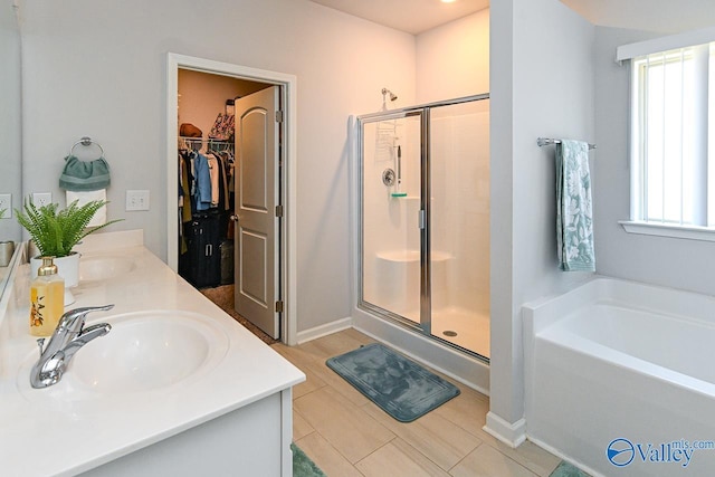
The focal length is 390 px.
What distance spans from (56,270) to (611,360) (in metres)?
2.09

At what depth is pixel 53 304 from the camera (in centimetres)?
109

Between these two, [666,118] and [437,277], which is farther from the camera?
[437,277]

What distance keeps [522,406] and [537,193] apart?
43.6 inches

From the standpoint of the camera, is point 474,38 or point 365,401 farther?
point 474,38

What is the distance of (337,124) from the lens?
3.27 metres

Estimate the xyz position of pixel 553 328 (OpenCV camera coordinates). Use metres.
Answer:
(1.00, 0.46, 2.02)

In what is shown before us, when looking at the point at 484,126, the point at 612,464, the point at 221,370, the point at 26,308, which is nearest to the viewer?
the point at 221,370

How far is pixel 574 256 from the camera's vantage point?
2111 mm

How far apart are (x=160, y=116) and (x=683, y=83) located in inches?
117

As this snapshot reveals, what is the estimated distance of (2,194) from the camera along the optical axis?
55.7 inches

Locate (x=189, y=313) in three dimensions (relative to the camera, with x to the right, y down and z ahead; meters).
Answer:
(-0.55, 0.25, 1.29)

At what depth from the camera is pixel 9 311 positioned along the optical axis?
117 cm

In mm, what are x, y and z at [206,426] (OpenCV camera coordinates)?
(-315, 390, 821)

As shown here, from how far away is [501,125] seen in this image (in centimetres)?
195

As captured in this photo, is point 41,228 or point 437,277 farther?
point 437,277

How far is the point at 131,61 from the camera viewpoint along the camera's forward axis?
229cm

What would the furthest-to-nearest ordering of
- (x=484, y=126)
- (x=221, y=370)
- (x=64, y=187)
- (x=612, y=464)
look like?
(x=484, y=126)
(x=64, y=187)
(x=612, y=464)
(x=221, y=370)

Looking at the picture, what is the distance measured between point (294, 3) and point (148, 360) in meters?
2.72

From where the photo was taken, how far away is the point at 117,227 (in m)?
2.33

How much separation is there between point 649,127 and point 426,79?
6.43 ft

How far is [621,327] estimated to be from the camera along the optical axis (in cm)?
228

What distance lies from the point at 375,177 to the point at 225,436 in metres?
2.85
